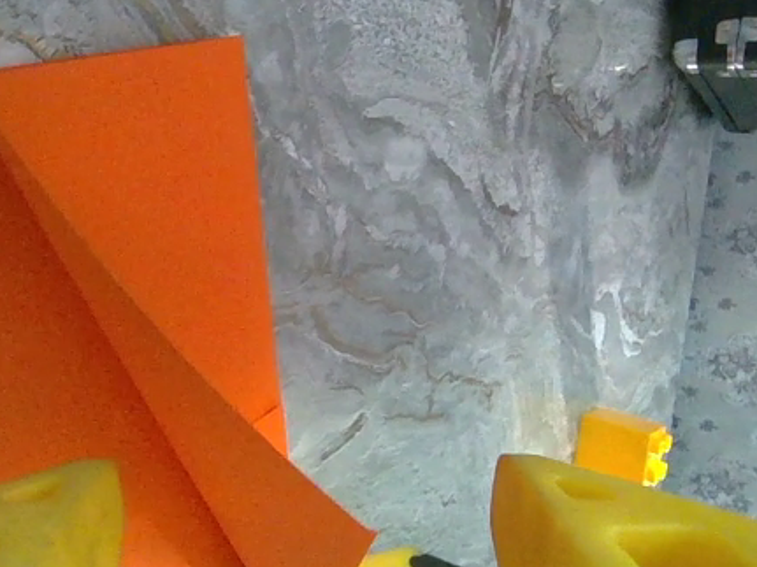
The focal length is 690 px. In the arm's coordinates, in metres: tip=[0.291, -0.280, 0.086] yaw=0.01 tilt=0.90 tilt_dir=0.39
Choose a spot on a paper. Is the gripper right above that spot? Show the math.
Paper: pixel (27, 251)
Going straight down, the gripper lands at: (44, 377)
Gap right in the image ≈ -0.002 m
Gap up in the image ≈ 0.026 m
Image right, in the arm's axes = (cos(yaw), sin(yaw)) = (cos(0.01), sin(0.01)) = (1.000, 0.010)
Image up, in the arm's axes = (-sin(yaw), cos(yaw)) = (-0.010, 1.000)
Move = gap right × image right + gap up × image up = -0.002 × (1.000, 0.010) + 0.026 × (-0.010, 1.000) = (-0.002, 0.026) m
Target = tip + move = (0.291, -0.280) + (-0.002, 0.026) = (0.289, -0.254) m
Length of the move = √((-0.002)² + 0.026²) = 0.026 m
Lined up (within 0.02 m)? 0.026 ≥ 0.02, so no
